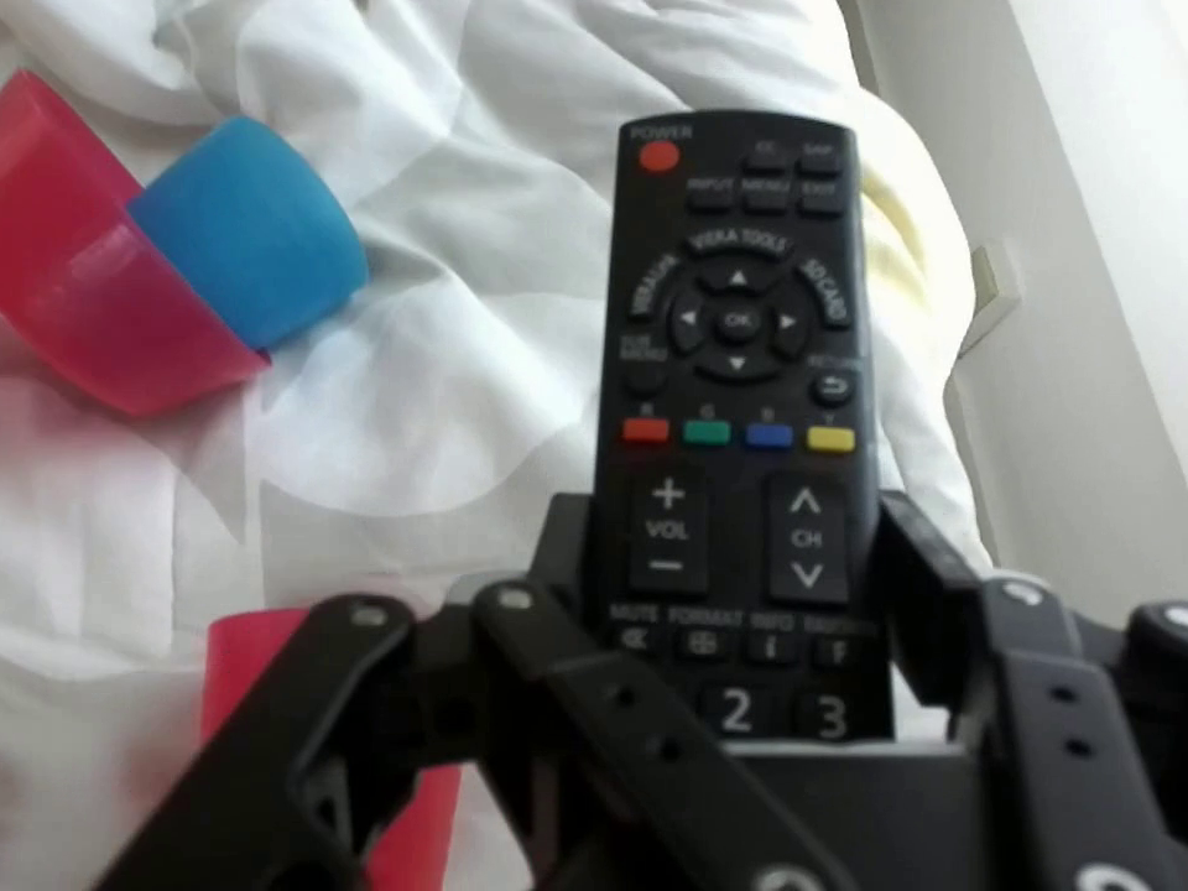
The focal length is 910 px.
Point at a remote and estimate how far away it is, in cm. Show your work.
Pixel: (736, 428)
Opposite edges: (598, 436), (873, 420)
Apparent size = sqrt((873 - 598)^2 + (436 - 420)^2) = 275 px
True size: about 4.7 cm
Distance = focal length * true size / apparent size = 910 * 4.7 / 275 = 15.6 cm
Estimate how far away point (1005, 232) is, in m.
1.002
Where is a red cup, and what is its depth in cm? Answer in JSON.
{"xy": [246, 635], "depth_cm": 23.1}
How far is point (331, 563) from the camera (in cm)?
30.5
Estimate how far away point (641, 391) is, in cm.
15.9
